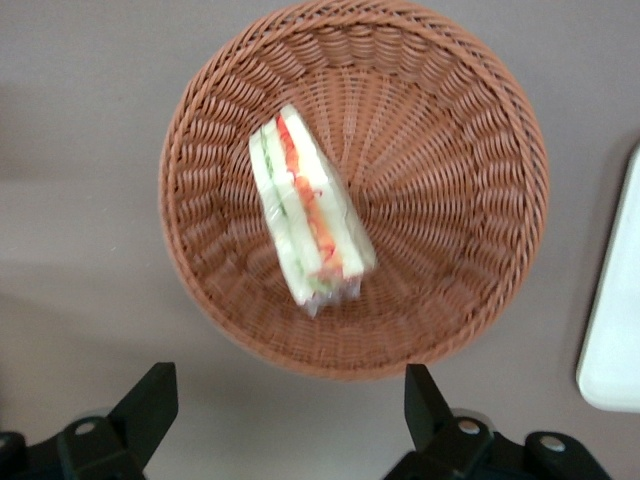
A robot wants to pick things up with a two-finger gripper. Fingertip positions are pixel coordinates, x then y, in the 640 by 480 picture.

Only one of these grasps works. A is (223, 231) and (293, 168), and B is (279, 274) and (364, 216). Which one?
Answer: B

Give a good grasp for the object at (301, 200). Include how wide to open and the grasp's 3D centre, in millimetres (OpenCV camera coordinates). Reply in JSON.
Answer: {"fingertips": [[269, 283], [375, 205]], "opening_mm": 88, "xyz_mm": [-2, 1, 252]}

